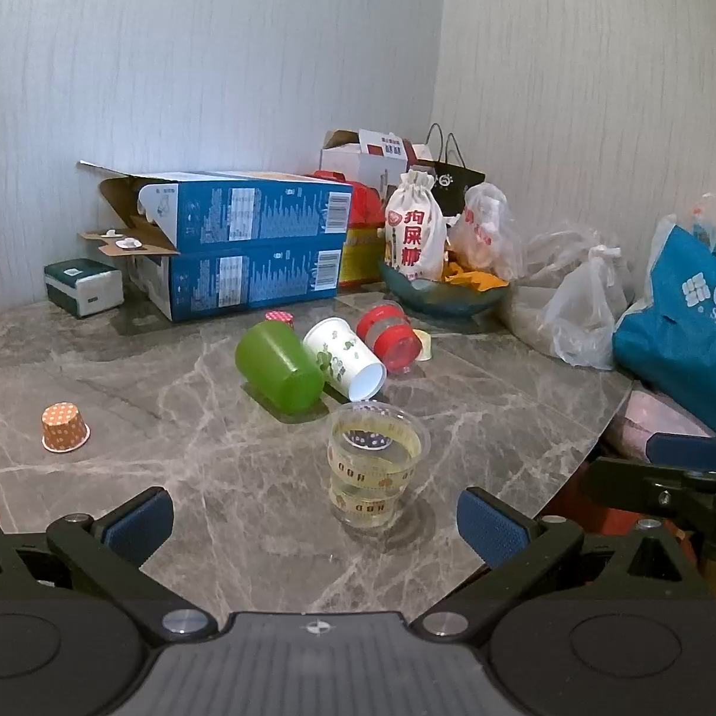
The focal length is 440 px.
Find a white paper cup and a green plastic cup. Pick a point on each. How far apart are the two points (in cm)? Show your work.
White paper cup: pixel (348, 364), depth ≈ 45.1 cm
Green plastic cup: pixel (273, 359), depth ≈ 43.2 cm
Difference in the image plane ≈ 7.6 cm
Depth difference = 45.1 - 43.2 = 1.9 cm
Distance = √(difference in the image plane² + depth difference²) = √(7.6² + 1.9²) = 7.8 cm
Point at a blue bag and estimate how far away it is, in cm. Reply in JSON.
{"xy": [683, 321], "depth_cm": 51.2}
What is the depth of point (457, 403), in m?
0.49
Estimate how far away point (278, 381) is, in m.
0.42
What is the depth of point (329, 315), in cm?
70.0
